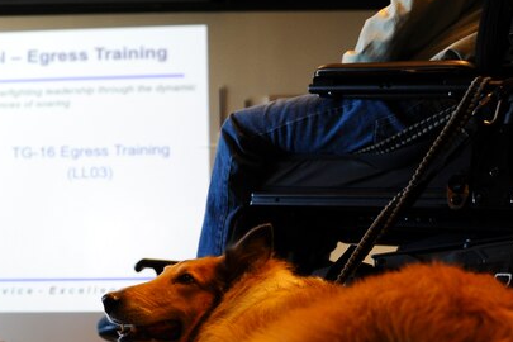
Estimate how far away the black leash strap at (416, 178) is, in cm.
140.5
